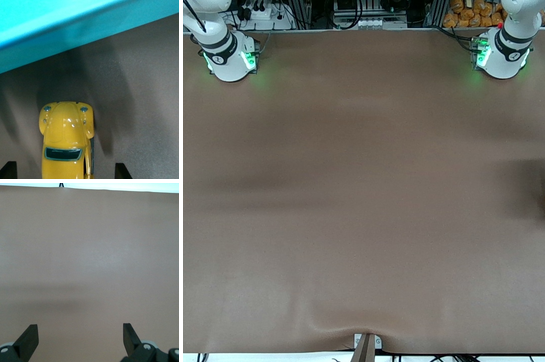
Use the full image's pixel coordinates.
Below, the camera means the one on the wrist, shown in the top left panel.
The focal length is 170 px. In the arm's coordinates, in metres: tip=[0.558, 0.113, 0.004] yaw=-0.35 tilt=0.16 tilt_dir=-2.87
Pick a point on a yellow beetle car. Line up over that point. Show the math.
Yellow beetle car: pixel (65, 154)
Spot straight below the gripper: (66, 172)
Offset right in the picture: about 0.004 m
Offset up in the picture: about 0.029 m
Picture right, in the arm's axes = (cos(yaw), sin(yaw)) = (cos(-0.35), sin(-0.35)) = (0.939, -0.343)
Picture up, in the arm's axes = (-sin(yaw), cos(yaw)) = (0.343, 0.939)
Move = offset right * picture right + offset up * picture up = 0.004 * (0.939, -0.343) + 0.029 * (0.343, 0.939) = (0.014, 0.026) m
Goal = tip + move = (0.558, 0.113) + (0.014, 0.026) = (0.572, 0.139) m
Length of the move = sqrt(0.014^2 + 0.026^2) = 0.030 m
Already lined up (within 0.02 m)? 0.030 >= 0.02, so no
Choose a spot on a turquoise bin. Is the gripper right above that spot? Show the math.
Turquoise bin: pixel (0, 39)
Spot straight below the gripper: (66, 172)
Offset right in the picture: about -0.013 m
Offset up in the picture: about 0.109 m
Picture right, in the arm's axes = (cos(yaw), sin(yaw)) = (cos(-0.35), sin(-0.35)) = (0.939, -0.343)
Picture up, in the arm's axes = (-sin(yaw), cos(yaw)) = (0.343, 0.939)
Move = offset right * picture right + offset up * picture up = -0.013 * (0.939, -0.343) + 0.109 * (0.343, 0.939) = (0.025, 0.107) m
Goal = tip + move = (0.558, 0.113) + (0.025, 0.107) = (0.583, 0.220) m
Length of the move = sqrt(0.025^2 + 0.107^2) = 0.110 m
Lined up (within 0.02 m)? 0.110 >= 0.02, so no
